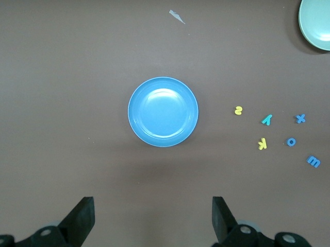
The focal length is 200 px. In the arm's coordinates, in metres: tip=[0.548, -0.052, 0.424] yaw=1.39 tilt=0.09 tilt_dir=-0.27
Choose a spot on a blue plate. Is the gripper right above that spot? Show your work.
Blue plate: at (162, 111)
Going straight down, the gripper lands at: (164, 121)
Offset right in the image ≈ -0.004 m
Offset up in the image ≈ 0.031 m
Image right, in the arm's axes = (cos(yaw), sin(yaw)) = (cos(1.39), sin(1.39)) = (0.180, 0.984)
Image up, in the arm's axes = (-sin(yaw), cos(yaw)) = (-0.984, 0.180)
Move = offset right × image right + offset up × image up = -0.004 × (0.180, 0.984) + 0.031 × (-0.984, 0.180) = (-0.031, 0.002) m
New position = tip + move = (0.548, -0.052) + (-0.031, 0.002) = (0.517, -0.050) m
Length of the move = √((-0.031)² + 0.002²) = 0.031 m
Lined up (within 0.02 m)? 0.031 ≥ 0.02, so no
